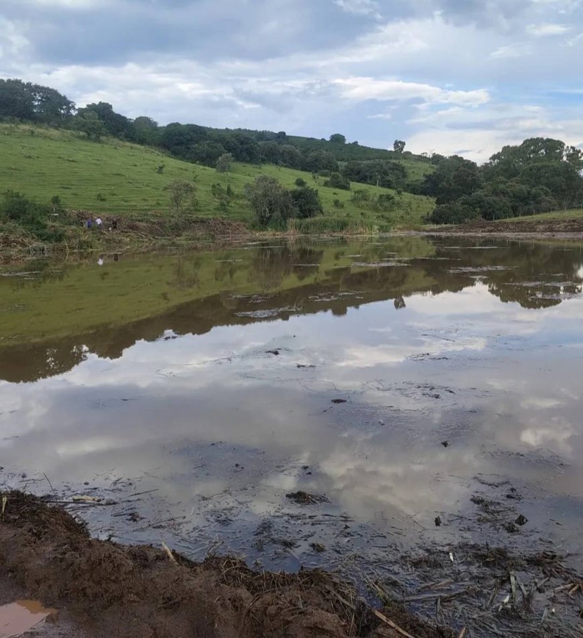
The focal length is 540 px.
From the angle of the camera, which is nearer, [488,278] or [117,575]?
[117,575]

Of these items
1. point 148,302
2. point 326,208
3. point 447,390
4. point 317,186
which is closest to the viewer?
point 447,390

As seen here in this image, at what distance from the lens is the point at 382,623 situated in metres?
3.32

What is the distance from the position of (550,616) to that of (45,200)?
47754 mm

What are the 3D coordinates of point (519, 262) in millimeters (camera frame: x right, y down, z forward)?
(10048, -2486, 23906)

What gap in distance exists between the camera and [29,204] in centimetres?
3841

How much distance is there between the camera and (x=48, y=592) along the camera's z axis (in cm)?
370

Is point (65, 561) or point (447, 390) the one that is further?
point (447, 390)

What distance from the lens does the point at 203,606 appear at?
343 centimetres

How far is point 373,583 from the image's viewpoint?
3789 mm

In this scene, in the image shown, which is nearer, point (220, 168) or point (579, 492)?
point (579, 492)

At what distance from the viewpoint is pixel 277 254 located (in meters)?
31.0

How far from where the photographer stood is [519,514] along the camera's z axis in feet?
15.3

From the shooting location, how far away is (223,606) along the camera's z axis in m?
3.42

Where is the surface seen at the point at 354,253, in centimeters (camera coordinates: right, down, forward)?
(369, -382, 3150)

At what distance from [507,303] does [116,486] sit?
461 inches

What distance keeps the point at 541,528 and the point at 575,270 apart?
61.0ft

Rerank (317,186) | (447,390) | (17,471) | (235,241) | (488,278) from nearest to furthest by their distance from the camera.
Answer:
(17,471) → (447,390) → (488,278) → (235,241) → (317,186)

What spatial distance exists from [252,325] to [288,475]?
7.31m

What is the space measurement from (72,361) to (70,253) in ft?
88.3

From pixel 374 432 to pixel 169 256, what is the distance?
26101 mm

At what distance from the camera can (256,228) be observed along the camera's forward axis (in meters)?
53.7

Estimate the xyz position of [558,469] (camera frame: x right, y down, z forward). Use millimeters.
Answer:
(2673, 1503, 5418)
